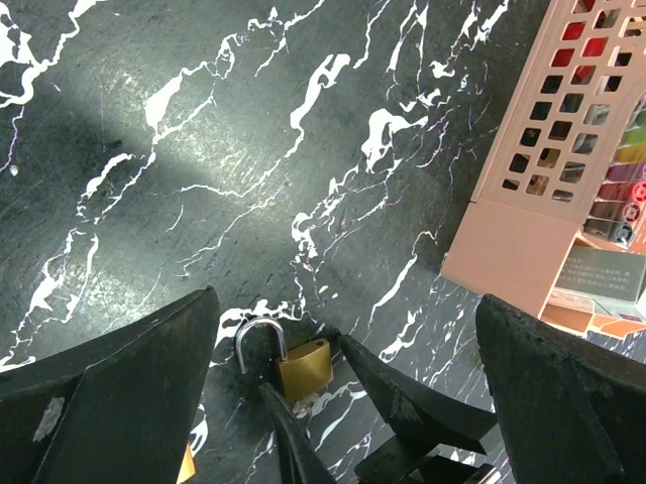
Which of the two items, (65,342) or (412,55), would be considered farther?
(412,55)

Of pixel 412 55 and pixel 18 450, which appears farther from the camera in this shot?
pixel 412 55

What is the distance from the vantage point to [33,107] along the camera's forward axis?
18.0cm

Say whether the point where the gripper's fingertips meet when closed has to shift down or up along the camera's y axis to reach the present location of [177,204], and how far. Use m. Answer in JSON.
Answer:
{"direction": "up", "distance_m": 0.038}

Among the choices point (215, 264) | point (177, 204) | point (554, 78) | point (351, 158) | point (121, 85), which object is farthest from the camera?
point (554, 78)

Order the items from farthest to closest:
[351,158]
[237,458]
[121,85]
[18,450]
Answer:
[237,458]
[351,158]
[121,85]
[18,450]

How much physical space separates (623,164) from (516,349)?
0.668ft

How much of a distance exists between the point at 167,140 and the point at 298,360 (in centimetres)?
15.2

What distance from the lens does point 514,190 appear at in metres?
0.31

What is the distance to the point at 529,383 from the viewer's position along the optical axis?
0.10 metres

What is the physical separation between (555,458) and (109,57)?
0.21 metres

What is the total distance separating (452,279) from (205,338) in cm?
24.2

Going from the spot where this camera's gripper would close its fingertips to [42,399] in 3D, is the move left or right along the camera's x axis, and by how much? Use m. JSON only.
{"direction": "left", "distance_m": 0.049}

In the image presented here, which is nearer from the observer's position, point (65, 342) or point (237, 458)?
point (65, 342)

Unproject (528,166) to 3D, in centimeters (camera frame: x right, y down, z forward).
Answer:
(14.9, -5.4, 30.6)

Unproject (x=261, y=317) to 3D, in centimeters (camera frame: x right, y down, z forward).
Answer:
(-3.6, 4.5, 26.6)

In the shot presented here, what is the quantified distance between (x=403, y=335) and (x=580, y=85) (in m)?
0.22

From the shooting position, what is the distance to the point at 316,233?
10.64 inches

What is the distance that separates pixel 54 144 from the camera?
0.19 metres

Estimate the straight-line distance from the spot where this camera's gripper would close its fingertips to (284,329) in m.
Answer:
0.14

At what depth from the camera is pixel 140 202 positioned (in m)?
0.21

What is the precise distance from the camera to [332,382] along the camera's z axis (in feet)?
1.04

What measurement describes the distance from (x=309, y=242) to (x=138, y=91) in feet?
0.40

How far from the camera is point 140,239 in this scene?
0.22 meters

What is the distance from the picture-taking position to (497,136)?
33.1 centimetres

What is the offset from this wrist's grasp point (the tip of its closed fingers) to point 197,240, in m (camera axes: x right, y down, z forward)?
(-0.072, -0.020, 0.083)

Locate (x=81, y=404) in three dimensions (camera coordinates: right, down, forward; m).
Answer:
(-0.041, 0.028, 0.077)
